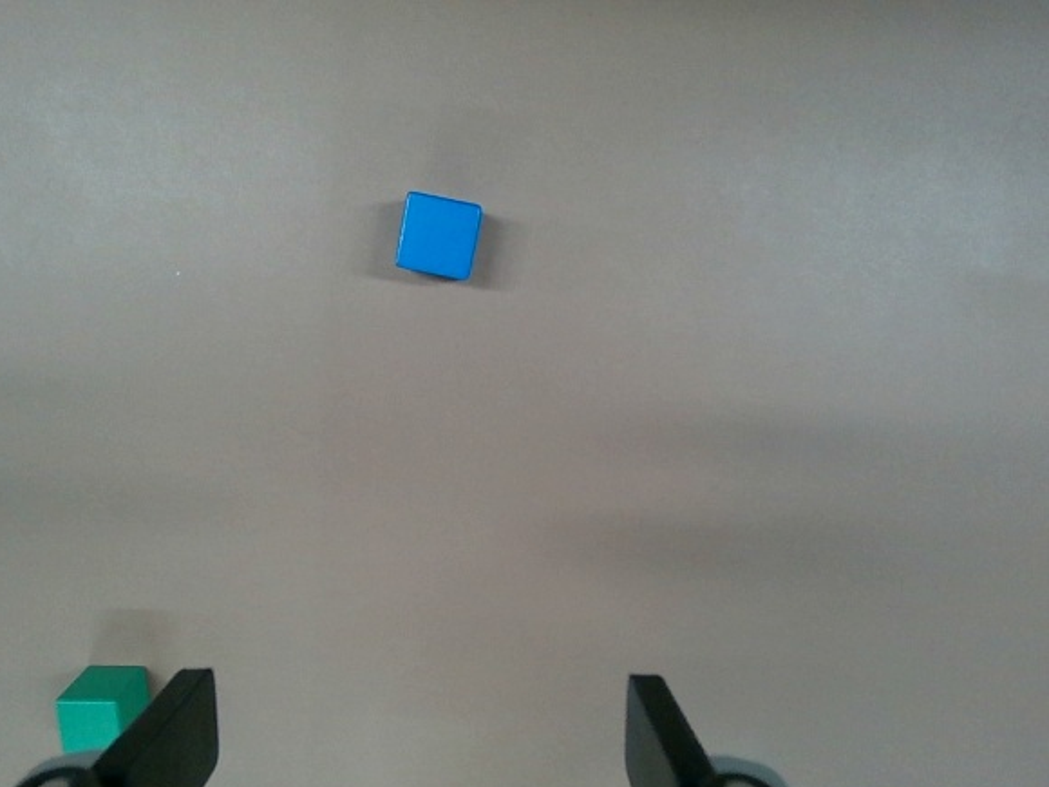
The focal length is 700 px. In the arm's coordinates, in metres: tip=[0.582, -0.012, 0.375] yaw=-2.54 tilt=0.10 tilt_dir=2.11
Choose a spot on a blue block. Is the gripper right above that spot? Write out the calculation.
Blue block: at (440, 227)
Going straight down, the gripper lands at: (458, 411)
Error right in the picture ≈ -0.009 m
Error up in the picture ≈ 0.131 m
Picture right, in the arm's axes = (cos(yaw), sin(yaw)) = (cos(-2.54), sin(-2.54)) = (-0.824, -0.566)
Picture up, in the arm's axes = (-sin(yaw), cos(yaw)) = (0.566, -0.824)
Move = error right * picture right + error up * picture up = -0.009 * (-0.824, -0.566) + 0.131 * (0.566, -0.824) = (0.082, -0.103) m
Target = tip + move = (0.582, -0.012) + (0.082, -0.103) = (0.664, -0.115) m
Length of the move = sqrt(0.082^2 + (-0.103)^2) = 0.132 m
Lined up (within 0.02 m)? 0.132 >= 0.02, so no
